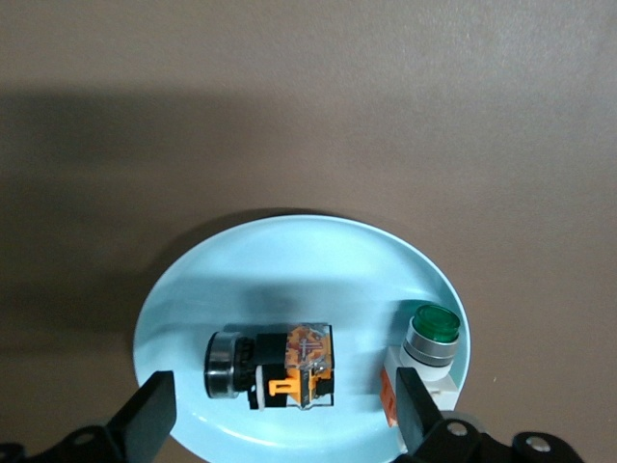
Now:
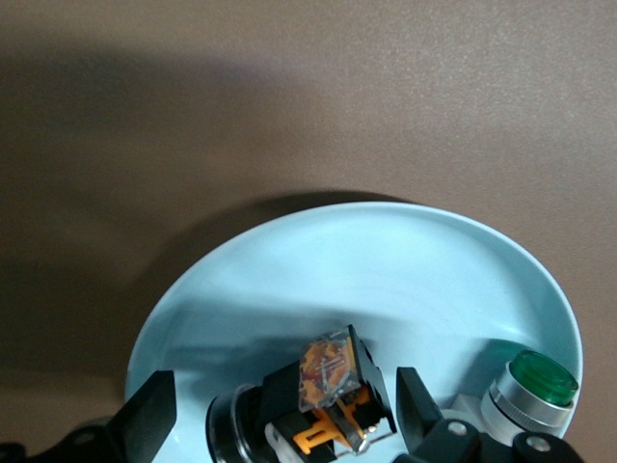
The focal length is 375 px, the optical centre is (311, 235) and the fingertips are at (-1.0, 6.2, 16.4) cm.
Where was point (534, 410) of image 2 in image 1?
[431, 350]
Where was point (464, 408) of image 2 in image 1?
[391, 358]
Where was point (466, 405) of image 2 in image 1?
[392, 355]
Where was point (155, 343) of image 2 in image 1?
[157, 310]
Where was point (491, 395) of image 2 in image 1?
[403, 344]
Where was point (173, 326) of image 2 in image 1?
[169, 297]
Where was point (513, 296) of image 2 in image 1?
[406, 266]
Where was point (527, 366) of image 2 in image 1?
[423, 319]
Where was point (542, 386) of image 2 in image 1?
[434, 331]
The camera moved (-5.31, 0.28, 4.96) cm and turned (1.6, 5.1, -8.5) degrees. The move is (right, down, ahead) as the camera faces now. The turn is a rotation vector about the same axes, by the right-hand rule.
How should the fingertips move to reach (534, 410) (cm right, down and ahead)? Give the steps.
Same point in image 1: (431, 350)
Lens distortion: small
Without the rotation = (431, 350) rotated by (-1.6, -5.1, 8.5) degrees = (378, 373)
Parallax in x = 378 − 534 = -156 px
Pixels from centre = 378 − 311 = 67 px
Depth = (focal length × move right − pixels from centre × move ahead) ÷ parallax = (375 × (-5.31) − 67 × 4.96) ÷ (-156) = (-1991.25 − 332.32) ÷ (-156) = -2323.57 ÷ (-156) = 14.9 cm
Right of the camera = (x − centre x) × depth ÷ focal length = (534 − 311) × 14.9 ÷ 375 = 8.9 cm
Down from the camera = (y − centre y) × depth ÷ focal length = (410 − 235) × 14.9 ÷ 375 = 7.0 cm
From the fingertips = (right, down, depth) − fingertips = (8.9, 7.0, 14.9) − (-1.0, 6.2, 16.4) = (9.9, 0.8, -1.5) cm
Between the fingers? no
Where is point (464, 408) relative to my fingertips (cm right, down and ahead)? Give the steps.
Same point in image 1: (391, 358)
Lens distortion: small
Without the rotation = (391, 358) rotated by (-1.6, -5.1, 8.5) degrees = (338, 376)
Parallax in x = 338 − 464 = -126 px
Pixels from centre = 338 − 311 = 27 px
Depth = (focal length × move right − pixels from centre × move ahead) ÷ parallax = (375 × (-5.31) − 27 × 4.96) ÷ (-126) = (-1991.25 − 133.92) ÷ (-126) = -2125.17 ÷ (-126) = 16.9 cm
Right of the camera = (x − centre x) × depth ÷ focal length = (464 − 311) × 16.9 ÷ 375 = 6.9 cm
Down from the camera = (y − centre y) × depth ÷ focal length = (408 − 235) × 16.9 ÷ 375 = 7.8 cm
From the fingertips = (right, down, depth) − fingertips = (6.9, 7.8, 16.9) − (-1.0, 6.2, 16.4) = (7.9, 1.6, 0.5) cm
Between the fingers? no
